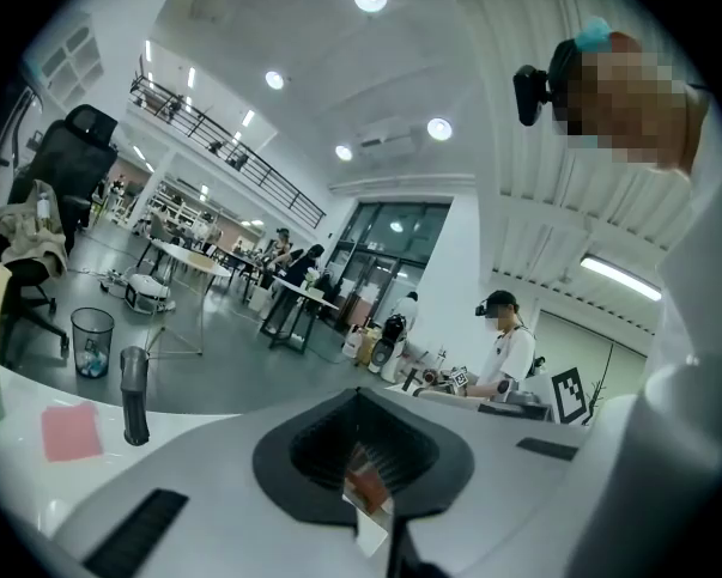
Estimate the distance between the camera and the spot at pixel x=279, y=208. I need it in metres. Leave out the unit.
5.69
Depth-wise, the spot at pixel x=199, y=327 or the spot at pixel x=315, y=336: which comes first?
spot at pixel x=199, y=327
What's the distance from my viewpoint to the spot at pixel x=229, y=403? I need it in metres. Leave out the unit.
0.87
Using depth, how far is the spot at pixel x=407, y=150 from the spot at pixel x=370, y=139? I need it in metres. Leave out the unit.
1.09
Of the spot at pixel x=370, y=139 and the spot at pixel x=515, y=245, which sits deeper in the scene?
spot at pixel x=370, y=139
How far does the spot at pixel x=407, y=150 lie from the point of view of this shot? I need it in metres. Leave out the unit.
4.45
